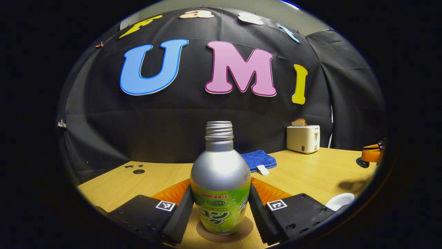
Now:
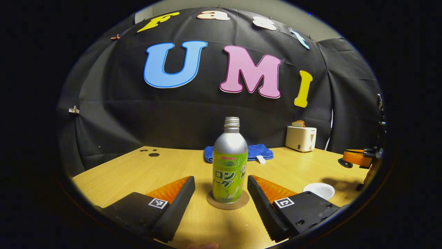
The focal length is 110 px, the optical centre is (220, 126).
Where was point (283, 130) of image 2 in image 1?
[283, 131]
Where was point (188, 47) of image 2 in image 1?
[166, 47]
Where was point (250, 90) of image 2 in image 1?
[242, 89]
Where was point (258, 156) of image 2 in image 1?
[259, 166]
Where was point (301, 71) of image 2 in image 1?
[295, 65]
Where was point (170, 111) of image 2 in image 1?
[151, 121]
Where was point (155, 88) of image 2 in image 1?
[132, 95]
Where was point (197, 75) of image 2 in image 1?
[177, 77]
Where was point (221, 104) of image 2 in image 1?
[209, 109]
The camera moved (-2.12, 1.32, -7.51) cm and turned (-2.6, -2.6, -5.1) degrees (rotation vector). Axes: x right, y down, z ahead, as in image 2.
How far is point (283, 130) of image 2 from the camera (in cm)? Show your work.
In image 1: (283, 131)
Lens distortion: too large to triangulate
Estimated depth ~ 60.1 cm
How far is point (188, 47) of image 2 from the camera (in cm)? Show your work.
In image 1: (166, 47)
Lens distortion: too large to triangulate
Estimated depth ~ 36.0 cm
